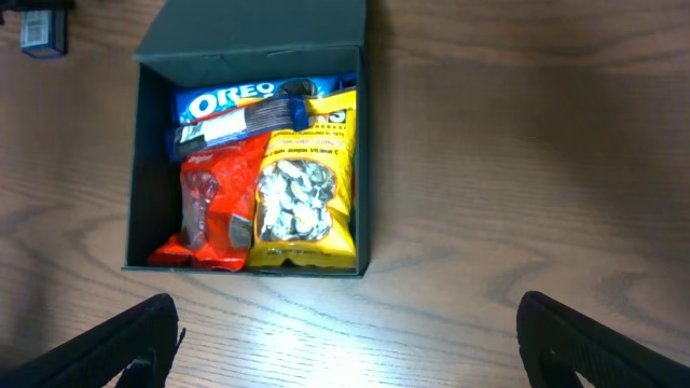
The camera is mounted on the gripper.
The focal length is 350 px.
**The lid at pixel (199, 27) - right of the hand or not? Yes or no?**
No.

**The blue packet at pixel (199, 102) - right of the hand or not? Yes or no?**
No.

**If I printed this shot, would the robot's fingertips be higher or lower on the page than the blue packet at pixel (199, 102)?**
Lower.

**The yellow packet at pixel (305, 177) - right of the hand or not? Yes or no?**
No.

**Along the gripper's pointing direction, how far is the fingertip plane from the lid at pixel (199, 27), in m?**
0.262 m.

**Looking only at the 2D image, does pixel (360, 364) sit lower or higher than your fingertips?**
Lower.

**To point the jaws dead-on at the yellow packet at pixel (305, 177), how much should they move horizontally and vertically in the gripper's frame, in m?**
0.032 m left, then 0.040 m down.

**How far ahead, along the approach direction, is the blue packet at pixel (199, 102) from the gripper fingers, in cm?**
26.3 cm.

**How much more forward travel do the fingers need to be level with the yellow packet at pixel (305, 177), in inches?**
8.0 in.

